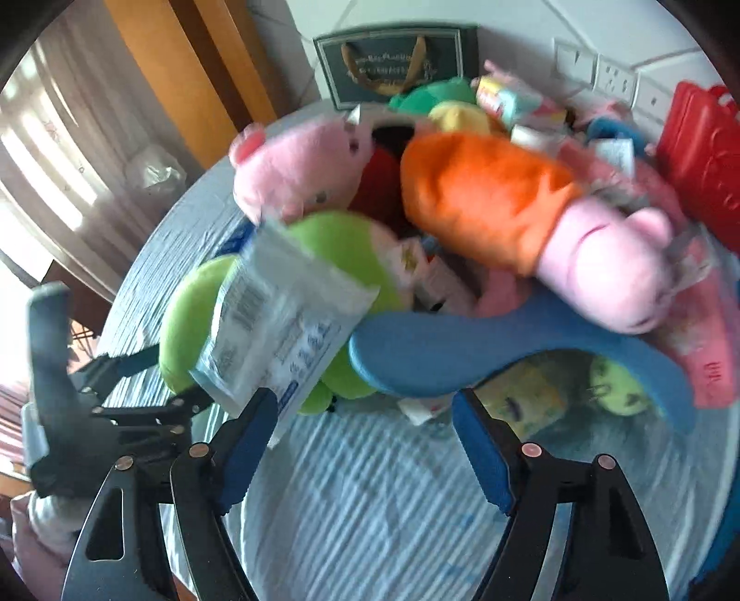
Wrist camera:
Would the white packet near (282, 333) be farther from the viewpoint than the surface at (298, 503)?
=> nope
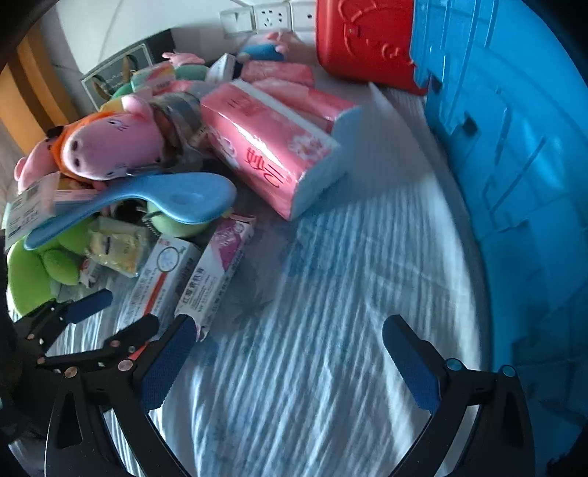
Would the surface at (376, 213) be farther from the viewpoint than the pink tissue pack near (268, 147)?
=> yep
